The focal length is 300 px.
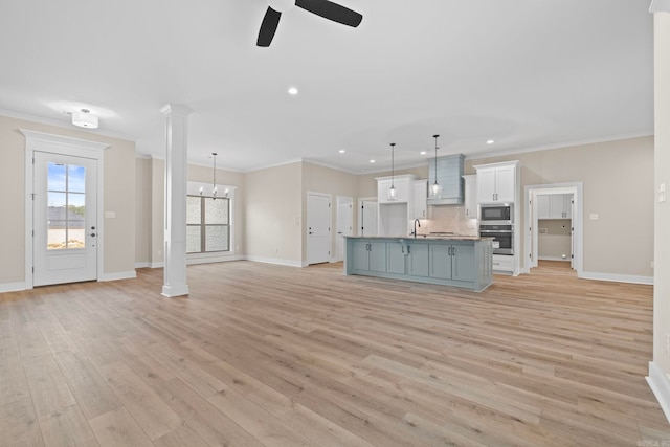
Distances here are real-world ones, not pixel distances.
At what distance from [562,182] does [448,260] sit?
3.52 m

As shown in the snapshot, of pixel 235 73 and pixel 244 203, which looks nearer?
pixel 235 73

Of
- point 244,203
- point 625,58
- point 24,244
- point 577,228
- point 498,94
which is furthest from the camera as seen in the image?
point 244,203

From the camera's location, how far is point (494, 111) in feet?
15.6

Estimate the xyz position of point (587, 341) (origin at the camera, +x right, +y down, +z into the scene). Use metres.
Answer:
(2.40, 1.12, 2.83)

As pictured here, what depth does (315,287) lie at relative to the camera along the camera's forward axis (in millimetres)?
5352

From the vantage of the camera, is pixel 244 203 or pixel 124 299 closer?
pixel 124 299

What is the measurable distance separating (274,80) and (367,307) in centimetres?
320

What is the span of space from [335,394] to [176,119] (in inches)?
181

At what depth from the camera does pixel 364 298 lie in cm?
450

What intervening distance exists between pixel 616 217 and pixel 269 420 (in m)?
7.47

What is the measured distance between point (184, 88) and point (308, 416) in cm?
417

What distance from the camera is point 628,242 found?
230 inches

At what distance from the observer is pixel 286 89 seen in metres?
4.05

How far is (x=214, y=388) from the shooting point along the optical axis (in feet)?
6.59

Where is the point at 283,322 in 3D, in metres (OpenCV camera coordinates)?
(-0.59, 1.13, 3.38)

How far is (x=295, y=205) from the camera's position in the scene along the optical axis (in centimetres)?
821

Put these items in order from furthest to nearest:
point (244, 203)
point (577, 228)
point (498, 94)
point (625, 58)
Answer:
point (244, 203), point (577, 228), point (498, 94), point (625, 58)

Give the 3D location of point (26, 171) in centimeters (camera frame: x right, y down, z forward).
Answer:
(-517, -88, 501)

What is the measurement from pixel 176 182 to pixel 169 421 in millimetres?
3805

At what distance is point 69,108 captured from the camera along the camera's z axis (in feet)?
15.4

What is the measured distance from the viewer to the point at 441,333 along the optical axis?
10.0 feet
